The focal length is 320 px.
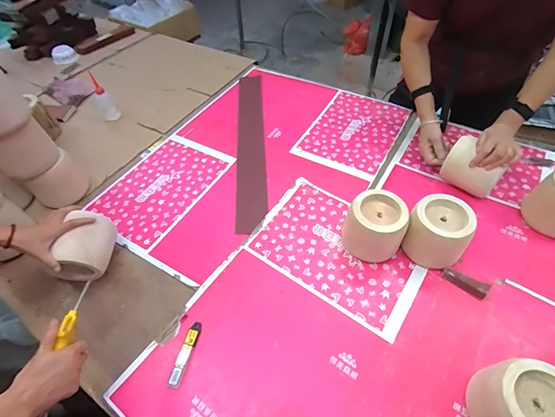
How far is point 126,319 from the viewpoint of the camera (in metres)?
0.718

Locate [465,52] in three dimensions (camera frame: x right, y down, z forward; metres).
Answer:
(0.514, -0.427, 0.864)

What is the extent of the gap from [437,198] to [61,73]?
5.818ft

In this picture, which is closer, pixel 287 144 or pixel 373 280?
pixel 373 280

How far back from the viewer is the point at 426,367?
622 mm

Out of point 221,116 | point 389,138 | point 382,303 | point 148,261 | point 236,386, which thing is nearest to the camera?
point 236,386

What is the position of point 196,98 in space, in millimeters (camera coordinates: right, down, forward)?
(-362, -493, 1414)

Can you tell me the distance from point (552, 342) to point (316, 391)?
1.611 feet

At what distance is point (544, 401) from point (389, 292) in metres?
0.303

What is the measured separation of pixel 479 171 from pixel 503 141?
0.087 meters

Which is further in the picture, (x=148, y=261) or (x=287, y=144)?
(x=287, y=144)

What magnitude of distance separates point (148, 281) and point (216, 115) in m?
0.709

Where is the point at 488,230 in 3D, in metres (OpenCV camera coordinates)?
(0.544, 0.056, 0.815)

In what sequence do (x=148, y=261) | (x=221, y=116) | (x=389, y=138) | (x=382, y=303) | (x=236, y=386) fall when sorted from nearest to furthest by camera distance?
(x=236, y=386), (x=382, y=303), (x=148, y=261), (x=389, y=138), (x=221, y=116)

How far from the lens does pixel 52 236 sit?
26.69 inches

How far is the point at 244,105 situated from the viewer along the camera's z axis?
48.08 inches

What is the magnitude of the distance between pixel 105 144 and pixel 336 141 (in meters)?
0.913

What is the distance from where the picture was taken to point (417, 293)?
72.1 centimetres

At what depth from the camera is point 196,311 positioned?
716mm

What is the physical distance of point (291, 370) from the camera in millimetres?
619

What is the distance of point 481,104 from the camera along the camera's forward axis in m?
1.059

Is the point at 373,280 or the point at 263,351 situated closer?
the point at 263,351

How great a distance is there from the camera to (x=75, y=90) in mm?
1449
